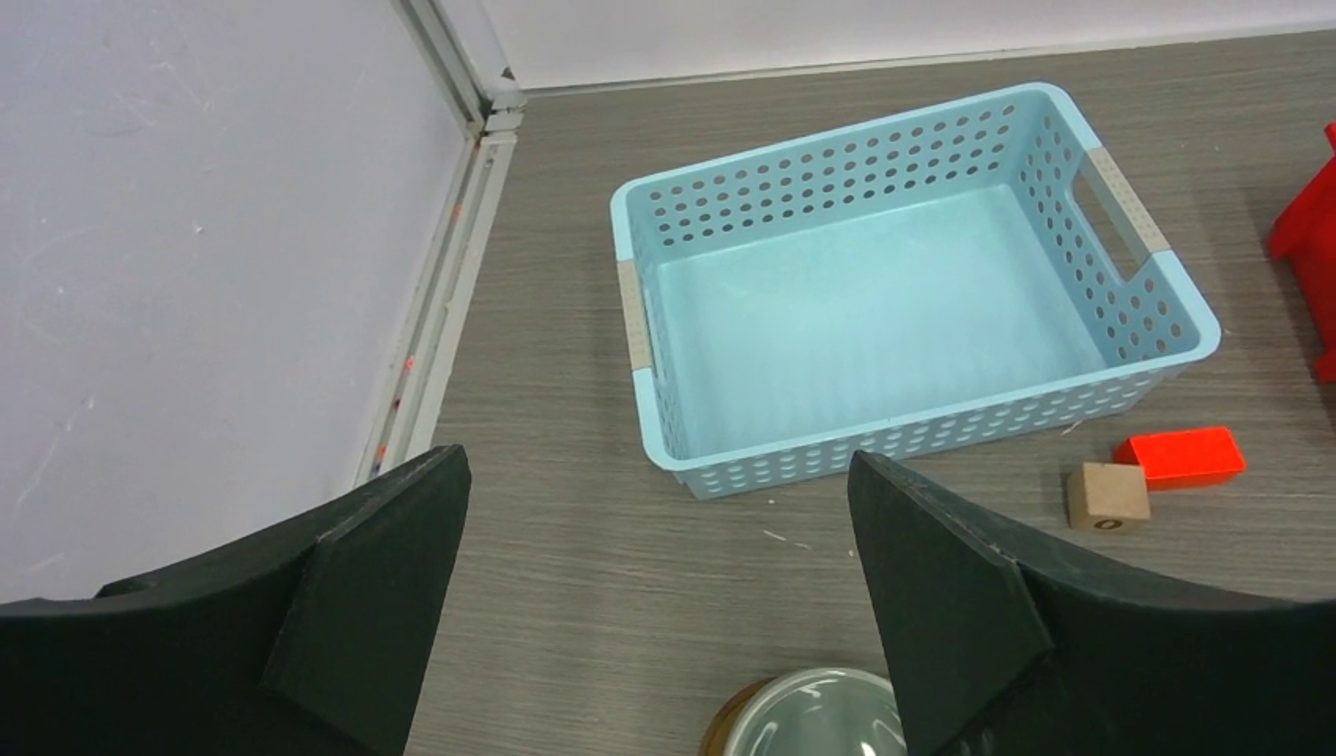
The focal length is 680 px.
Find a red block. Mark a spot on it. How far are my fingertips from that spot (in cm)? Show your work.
Where the fingertips would meet: pixel (653, 464), depth ≈ 14.9 cm
Red block: pixel (1185, 457), depth ≈ 36.4 cm
Forward = object depth - fingertip depth = 36.4 - 14.9 = 21.5 cm
Right of the fingertips ≈ 28.3 cm
Down from the fingertips ≈ 2.4 cm
Straight-line distance = sqrt(forward^2 + right^2 + down^2) = sqrt(21.5^2 + 28.3^2 + 2.4^2) = 35.6 cm
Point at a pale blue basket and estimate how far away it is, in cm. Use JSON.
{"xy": [883, 306], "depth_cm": 46.7}
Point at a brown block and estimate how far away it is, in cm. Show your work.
Pixel: (1106, 487)
Opposite edges: (1108, 463), (1108, 529)
Apparent size = 529 - 463 = 66 px
Actual size ≈ 3.5 cm
Distance = focal length * actual size / apparent size = 680 * 3.5 / 66 = 36.1 cm
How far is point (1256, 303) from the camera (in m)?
0.423
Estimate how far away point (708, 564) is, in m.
0.410
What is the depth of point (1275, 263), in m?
0.432
